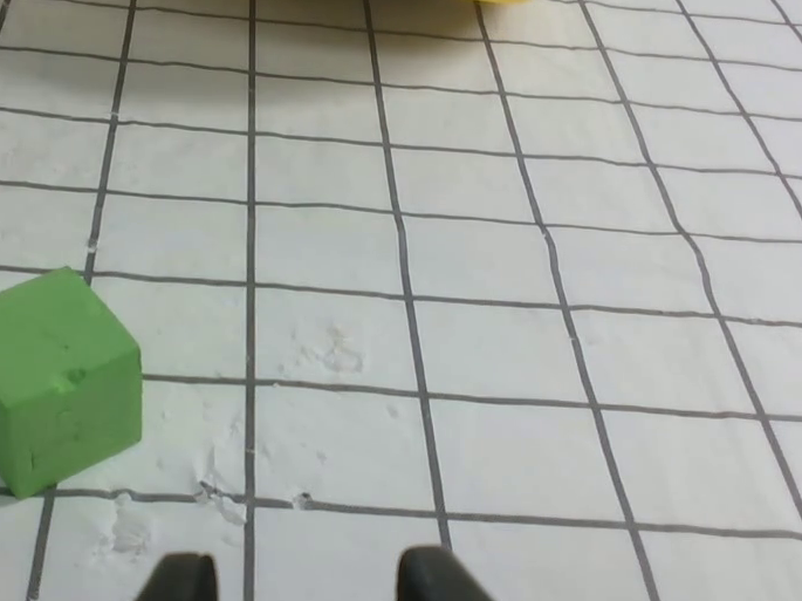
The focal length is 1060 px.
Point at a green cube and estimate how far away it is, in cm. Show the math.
Pixel: (39, 348)
Edges: (4, 291), (90, 465)
Apparent span = sqrt((90 - 4)^2 + (465 - 291)^2) = 194 px
Physical span: about 4.6 cm
Depth = focal length * physical span / apparent span = 1060 * 4.6 / 194 = 25.1 cm
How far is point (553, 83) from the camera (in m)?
0.416
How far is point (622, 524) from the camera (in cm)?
26.5
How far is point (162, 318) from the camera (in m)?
0.301
